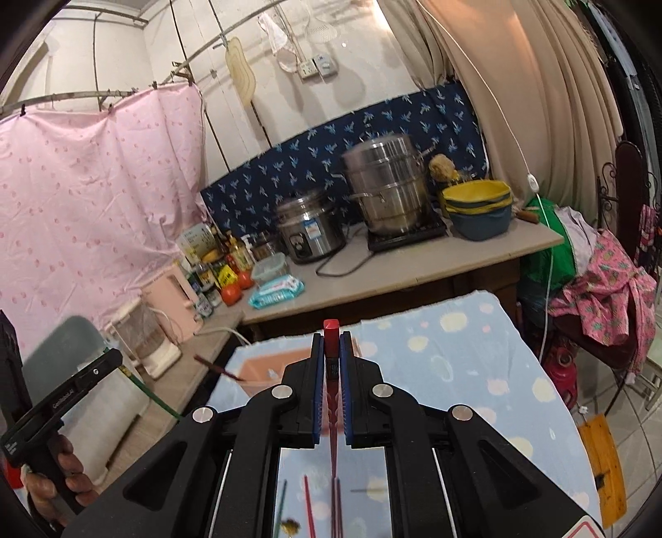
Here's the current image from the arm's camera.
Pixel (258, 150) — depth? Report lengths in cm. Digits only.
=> 120.3
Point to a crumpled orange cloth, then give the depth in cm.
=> Not in frame
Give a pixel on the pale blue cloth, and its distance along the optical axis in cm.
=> (455, 364), 40.2 cm
